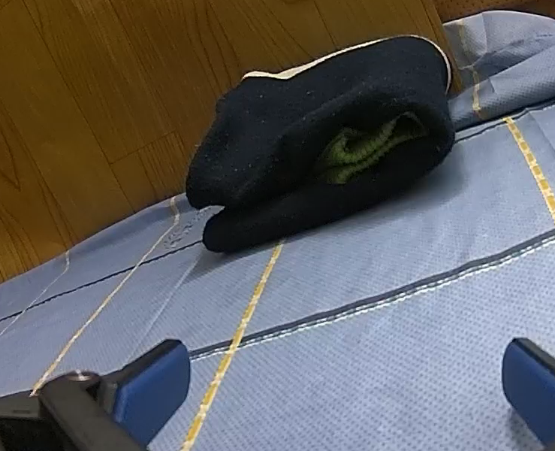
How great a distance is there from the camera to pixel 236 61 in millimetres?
471

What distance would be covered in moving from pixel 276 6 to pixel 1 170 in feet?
1.10

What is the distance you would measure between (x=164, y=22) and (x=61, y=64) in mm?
115

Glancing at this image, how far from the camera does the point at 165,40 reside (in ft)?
1.56

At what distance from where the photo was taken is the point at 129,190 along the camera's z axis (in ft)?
1.77

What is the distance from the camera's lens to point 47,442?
89 mm

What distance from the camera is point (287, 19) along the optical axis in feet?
1.47

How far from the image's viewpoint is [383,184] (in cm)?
29.5

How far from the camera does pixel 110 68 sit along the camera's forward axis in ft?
1.62

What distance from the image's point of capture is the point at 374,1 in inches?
16.67

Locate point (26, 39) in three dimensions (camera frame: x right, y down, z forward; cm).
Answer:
(-25.1, -18.0, 49.1)

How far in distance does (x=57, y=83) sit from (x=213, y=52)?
0.16m

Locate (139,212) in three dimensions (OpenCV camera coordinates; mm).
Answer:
(-138, -13, 545)

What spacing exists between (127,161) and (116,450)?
48.0cm

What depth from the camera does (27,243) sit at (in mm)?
578

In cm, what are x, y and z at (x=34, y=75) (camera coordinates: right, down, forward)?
(-24.5, -14.6, 50.5)
